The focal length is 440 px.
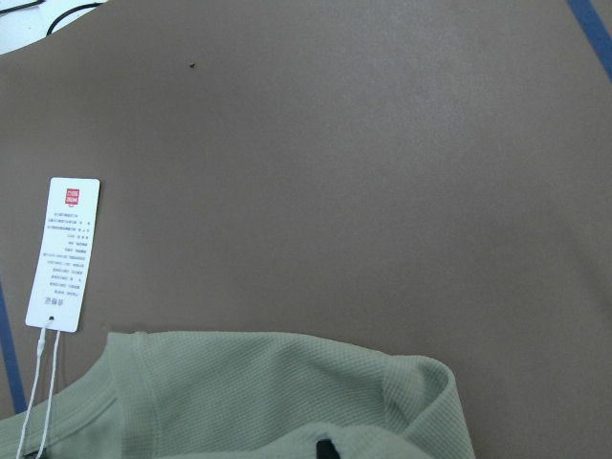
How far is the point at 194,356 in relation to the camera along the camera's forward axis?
262 mm

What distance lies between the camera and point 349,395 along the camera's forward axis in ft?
0.775

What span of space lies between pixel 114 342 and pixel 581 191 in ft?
0.903

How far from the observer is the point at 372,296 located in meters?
0.243

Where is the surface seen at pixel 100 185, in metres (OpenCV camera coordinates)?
(-0.138, -0.029, 0.296)

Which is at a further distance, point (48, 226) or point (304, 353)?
point (48, 226)

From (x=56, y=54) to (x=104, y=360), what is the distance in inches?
8.72

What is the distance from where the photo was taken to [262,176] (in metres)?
0.269

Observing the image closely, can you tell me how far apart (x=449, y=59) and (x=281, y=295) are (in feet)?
0.543

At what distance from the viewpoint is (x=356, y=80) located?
263 mm

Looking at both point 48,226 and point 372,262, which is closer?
point 372,262

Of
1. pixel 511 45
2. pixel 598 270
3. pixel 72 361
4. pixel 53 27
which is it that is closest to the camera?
pixel 598 270

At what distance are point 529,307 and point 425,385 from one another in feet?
0.216

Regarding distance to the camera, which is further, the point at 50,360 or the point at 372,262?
the point at 50,360

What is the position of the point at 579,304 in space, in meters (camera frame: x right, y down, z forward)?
(0.134, 0.038, 0.217)

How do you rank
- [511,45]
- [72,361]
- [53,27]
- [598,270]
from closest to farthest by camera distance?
1. [598,270]
2. [511,45]
3. [72,361]
4. [53,27]

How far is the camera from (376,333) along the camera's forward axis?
0.787ft

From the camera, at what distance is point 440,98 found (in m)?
0.249

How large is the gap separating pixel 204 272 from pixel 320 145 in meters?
0.104

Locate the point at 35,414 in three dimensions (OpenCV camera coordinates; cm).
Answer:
(-17.4, 12.0, 28.3)

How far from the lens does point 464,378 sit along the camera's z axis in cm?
22.6

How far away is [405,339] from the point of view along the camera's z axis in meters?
0.236

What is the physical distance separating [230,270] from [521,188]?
0.551ft
